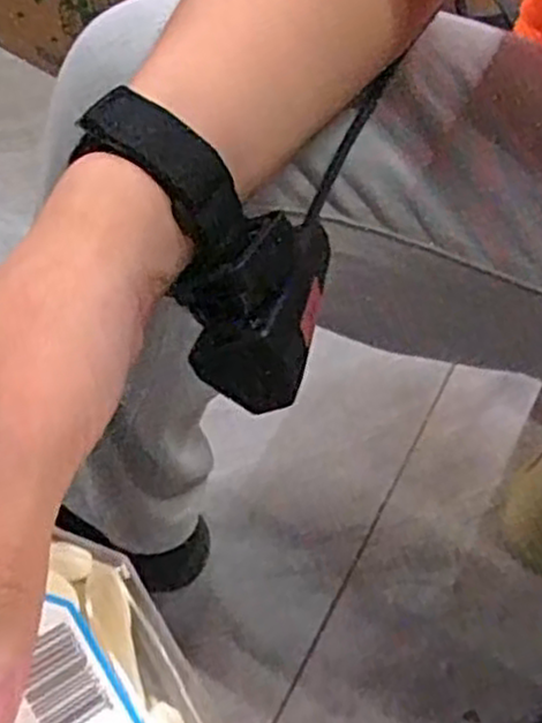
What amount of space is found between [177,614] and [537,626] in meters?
0.29

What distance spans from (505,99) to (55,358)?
0.28 metres

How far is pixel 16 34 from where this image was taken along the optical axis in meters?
0.96

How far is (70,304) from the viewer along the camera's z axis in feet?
0.69

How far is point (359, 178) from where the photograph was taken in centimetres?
36.6

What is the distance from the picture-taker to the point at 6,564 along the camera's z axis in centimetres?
18.1

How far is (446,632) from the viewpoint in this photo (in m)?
0.72

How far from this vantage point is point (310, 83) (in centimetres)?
29.7

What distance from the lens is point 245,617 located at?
2.346ft

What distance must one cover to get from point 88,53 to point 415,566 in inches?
20.80

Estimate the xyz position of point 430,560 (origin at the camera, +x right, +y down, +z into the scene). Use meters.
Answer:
(0.132, 0.161, 0.744)

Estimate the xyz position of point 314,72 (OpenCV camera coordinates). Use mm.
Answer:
(17, -109, 297)

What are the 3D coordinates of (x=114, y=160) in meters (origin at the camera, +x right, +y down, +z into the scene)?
(-0.047, -0.060, 0.240)

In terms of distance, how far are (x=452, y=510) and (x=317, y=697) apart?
0.624 ft

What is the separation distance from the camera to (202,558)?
0.73 meters

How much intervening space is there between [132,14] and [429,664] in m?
0.56

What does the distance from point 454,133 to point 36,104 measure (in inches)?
29.15

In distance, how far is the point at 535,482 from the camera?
72.2cm
